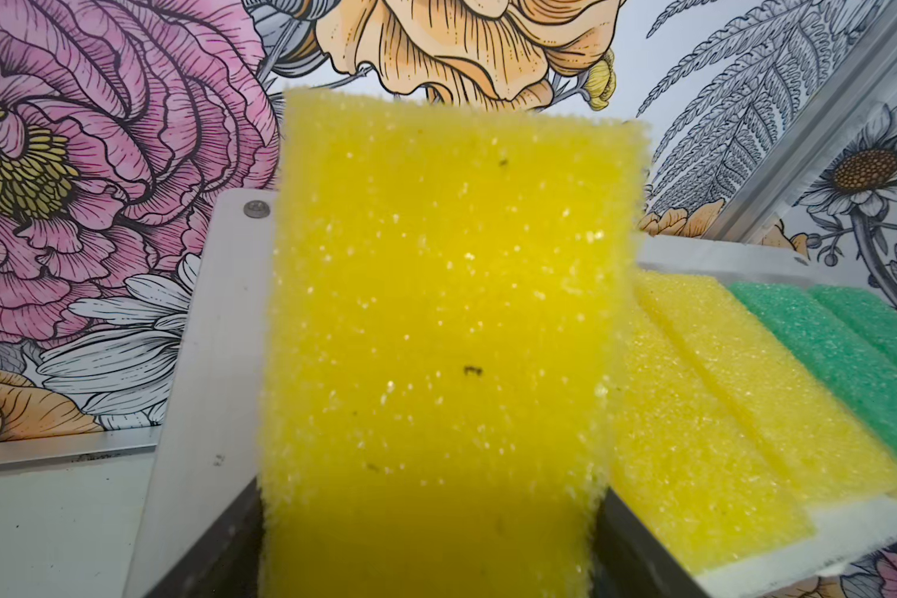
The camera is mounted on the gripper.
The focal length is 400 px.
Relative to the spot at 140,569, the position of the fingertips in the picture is higher.
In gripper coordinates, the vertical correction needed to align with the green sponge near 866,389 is 6.5 centimetres down.
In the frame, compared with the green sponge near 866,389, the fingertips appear lower.
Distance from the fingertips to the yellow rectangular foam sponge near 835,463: 18.3 centimetres.
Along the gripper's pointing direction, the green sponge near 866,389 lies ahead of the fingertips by 9.8 centimetres.
